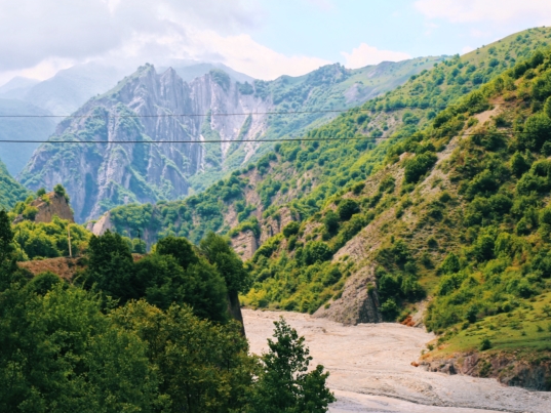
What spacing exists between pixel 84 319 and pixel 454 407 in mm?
43238

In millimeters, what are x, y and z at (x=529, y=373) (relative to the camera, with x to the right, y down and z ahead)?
(27815, 18282, 78276)

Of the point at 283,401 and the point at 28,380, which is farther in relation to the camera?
the point at 283,401

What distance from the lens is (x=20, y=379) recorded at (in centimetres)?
2861

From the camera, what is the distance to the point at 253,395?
122 ft

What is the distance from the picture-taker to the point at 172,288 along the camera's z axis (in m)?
74.5

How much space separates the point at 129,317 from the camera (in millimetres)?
47351

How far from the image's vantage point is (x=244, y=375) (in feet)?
139

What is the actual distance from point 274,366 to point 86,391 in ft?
32.9

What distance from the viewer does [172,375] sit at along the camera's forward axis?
4024 cm

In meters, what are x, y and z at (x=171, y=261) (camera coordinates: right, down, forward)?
(-11.67, 6.23, 79.85)

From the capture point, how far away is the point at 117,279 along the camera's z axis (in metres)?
73.5

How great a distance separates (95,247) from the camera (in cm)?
7535

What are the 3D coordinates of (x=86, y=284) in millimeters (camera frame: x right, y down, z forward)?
(-19538, 8067, 73339)

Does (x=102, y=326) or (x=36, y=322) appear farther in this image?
(x=102, y=326)

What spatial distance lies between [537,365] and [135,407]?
58831mm

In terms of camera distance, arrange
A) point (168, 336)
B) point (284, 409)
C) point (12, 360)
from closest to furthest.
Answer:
point (12, 360)
point (284, 409)
point (168, 336)

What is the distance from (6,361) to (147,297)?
42.9 m

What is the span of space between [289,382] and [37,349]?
42.4 feet

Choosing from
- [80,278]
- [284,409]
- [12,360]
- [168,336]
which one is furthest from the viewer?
[80,278]

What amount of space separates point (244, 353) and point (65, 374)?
16.0 meters

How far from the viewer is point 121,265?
74.4m
